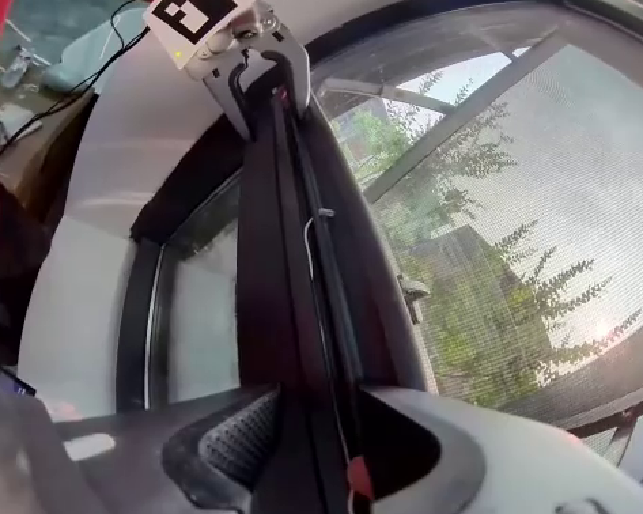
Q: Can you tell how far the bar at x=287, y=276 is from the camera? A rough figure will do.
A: In this image, the depth of the bar at x=287, y=276 is roughly 5 inches.
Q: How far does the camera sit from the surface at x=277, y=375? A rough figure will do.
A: The surface at x=277, y=375 lies at roughly 4 inches from the camera.
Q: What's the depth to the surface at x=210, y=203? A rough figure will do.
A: In camera coordinates, the surface at x=210, y=203 has a depth of 22 inches.
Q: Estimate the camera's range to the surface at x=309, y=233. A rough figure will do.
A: The depth at the surface at x=309, y=233 is 5 inches.
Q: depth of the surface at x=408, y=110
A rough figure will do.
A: In camera coordinates, the surface at x=408, y=110 has a depth of 17 inches.
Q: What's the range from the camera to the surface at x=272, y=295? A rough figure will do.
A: The image puts the surface at x=272, y=295 at a depth of 5 inches.
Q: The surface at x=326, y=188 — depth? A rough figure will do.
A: The surface at x=326, y=188 sits 6 inches from the camera.
